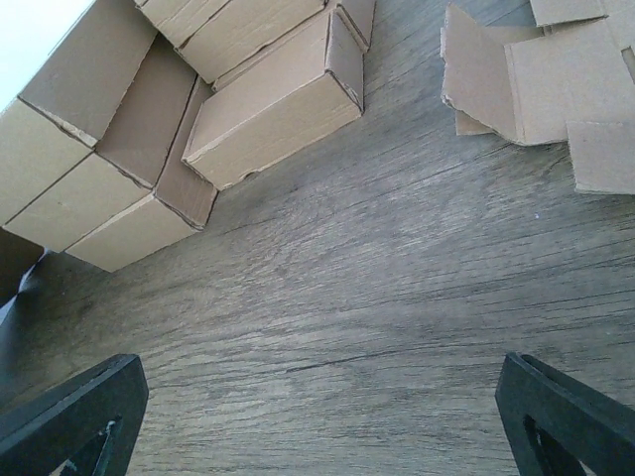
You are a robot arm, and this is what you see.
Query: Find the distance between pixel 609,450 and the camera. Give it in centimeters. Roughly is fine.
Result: 6 centimeters
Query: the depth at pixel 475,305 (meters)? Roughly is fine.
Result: 0.19 meters
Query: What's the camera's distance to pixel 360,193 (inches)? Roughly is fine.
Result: 11 inches
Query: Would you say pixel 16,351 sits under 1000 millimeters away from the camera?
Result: Yes
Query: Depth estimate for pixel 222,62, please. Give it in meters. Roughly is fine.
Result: 0.43 meters
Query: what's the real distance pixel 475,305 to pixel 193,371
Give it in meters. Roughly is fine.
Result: 0.22 meters
